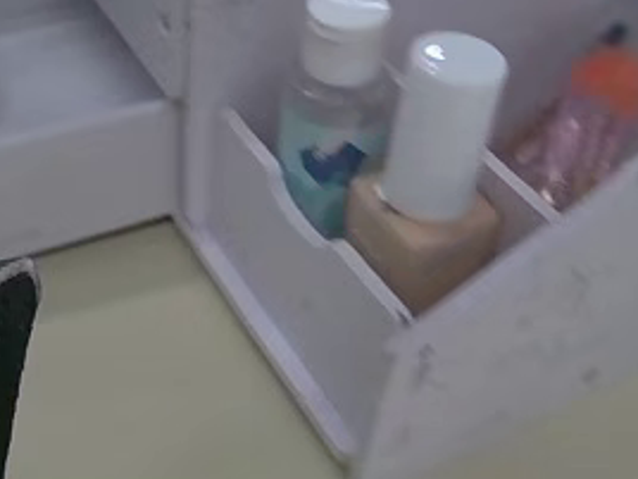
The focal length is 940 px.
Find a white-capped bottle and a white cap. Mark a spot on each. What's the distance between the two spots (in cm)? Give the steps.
White-capped bottle: pixel (422, 222), depth: about 24.1 cm
White cap: pixel (443, 120), depth: about 22.3 cm
Offset across the image: about 2.5 cm
Depth offset = 24.1 - 22.3 = 1.8 cm
Total distance = sqrt(offset across the image^2 + depth offset^2) = sqrt(2.5^2 + 1.8^2) = 3.1 cm
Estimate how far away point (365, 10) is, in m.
0.24
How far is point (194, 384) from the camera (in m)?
0.28
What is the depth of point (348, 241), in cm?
26.4
